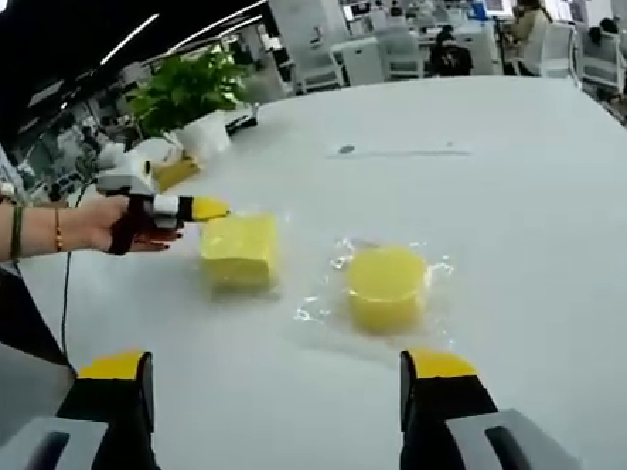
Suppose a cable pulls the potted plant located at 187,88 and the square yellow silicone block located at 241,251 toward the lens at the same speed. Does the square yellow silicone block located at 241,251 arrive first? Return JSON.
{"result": "yes"}

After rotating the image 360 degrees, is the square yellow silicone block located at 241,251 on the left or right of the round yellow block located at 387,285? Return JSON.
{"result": "left"}

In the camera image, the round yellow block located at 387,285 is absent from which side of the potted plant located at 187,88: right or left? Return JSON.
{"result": "left"}

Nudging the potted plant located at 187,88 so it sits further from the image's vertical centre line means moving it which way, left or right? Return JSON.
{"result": "left"}

